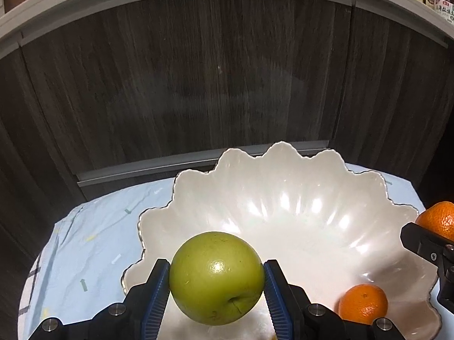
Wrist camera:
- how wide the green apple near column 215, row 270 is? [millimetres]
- Approx. 43 millimetres
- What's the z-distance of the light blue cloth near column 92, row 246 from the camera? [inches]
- Approx. 10.2 inches
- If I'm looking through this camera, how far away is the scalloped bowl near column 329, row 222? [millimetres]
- Approx. 252 millimetres
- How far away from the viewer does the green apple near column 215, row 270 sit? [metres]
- Approx. 0.096 metres
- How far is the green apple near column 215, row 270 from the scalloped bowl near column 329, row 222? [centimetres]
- Approx. 20.3 centimetres
